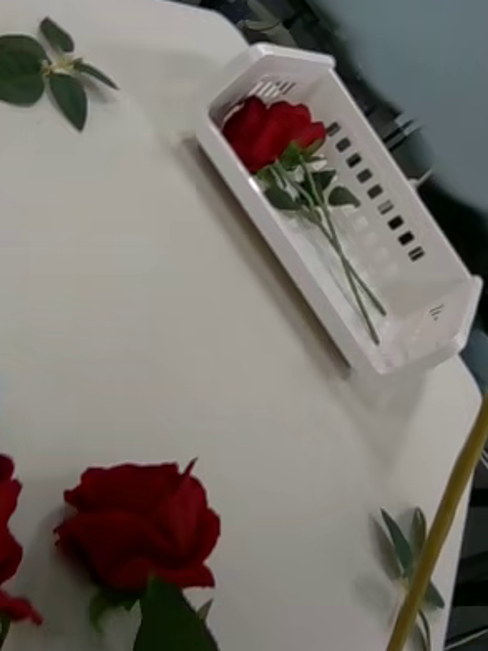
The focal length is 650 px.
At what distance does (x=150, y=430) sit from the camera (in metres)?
0.438

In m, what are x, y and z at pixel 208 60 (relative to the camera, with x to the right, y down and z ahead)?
(-0.046, -0.345, 0.830)

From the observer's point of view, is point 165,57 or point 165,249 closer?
point 165,249

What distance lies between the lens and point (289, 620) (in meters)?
0.450

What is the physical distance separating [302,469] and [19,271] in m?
0.279

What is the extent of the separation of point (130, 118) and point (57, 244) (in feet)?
0.697

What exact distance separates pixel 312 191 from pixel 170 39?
0.254 metres

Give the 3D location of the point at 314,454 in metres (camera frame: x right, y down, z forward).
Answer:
(0.062, 0.112, 0.573)

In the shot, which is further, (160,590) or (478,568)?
(478,568)

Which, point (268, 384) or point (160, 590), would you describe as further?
point (268, 384)

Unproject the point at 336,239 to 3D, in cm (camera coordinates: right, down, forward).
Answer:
(11.1, -10.4, 77.9)

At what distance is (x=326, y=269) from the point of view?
2.527 feet

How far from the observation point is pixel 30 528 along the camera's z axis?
13.43 inches

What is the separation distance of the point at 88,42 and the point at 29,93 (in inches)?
5.88

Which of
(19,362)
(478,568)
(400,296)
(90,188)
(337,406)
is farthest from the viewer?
(478,568)

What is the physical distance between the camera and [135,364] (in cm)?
45.8

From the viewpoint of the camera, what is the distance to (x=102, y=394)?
1.384ft

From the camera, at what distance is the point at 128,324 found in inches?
18.60

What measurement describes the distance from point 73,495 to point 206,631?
0.308 ft

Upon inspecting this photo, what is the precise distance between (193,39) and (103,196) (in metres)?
0.410

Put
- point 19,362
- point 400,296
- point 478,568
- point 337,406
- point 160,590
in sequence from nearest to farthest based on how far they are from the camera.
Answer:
1. point 160,590
2. point 19,362
3. point 337,406
4. point 400,296
5. point 478,568

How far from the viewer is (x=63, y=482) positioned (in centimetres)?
37.0

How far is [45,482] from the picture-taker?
0.361 meters
